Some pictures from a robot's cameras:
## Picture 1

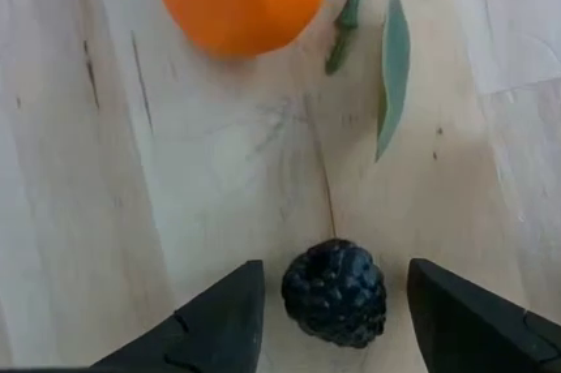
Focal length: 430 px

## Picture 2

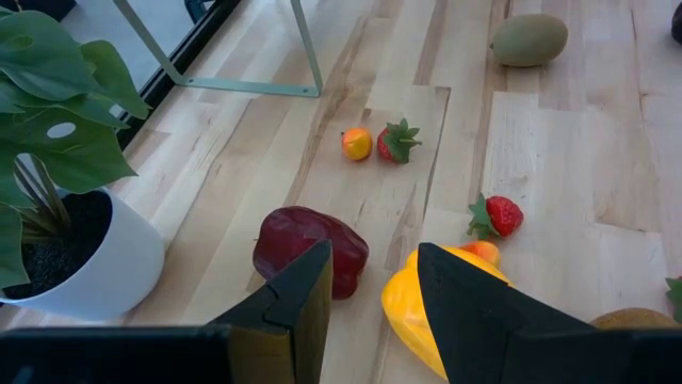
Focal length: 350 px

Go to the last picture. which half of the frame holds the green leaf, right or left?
Left
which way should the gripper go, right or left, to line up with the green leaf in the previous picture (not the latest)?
Right
